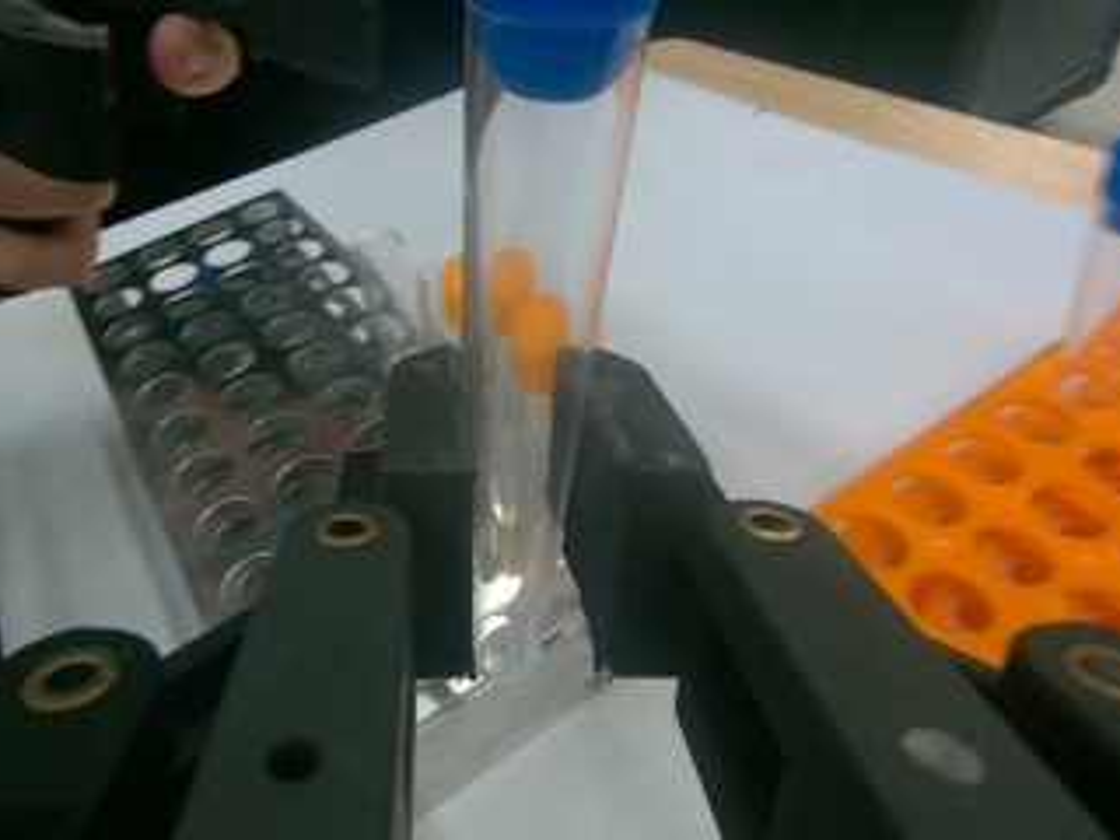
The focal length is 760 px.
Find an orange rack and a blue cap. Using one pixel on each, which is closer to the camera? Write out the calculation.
Orange rack: at (1016, 523), depth ≈ 19.2 cm
Blue cap: at (558, 43), depth ≈ 5.3 cm
Comparison: 5.3 < 19.2
Closer to the camera: blue cap
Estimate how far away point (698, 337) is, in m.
0.338
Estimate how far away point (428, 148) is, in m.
0.518
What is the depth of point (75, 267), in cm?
22.5
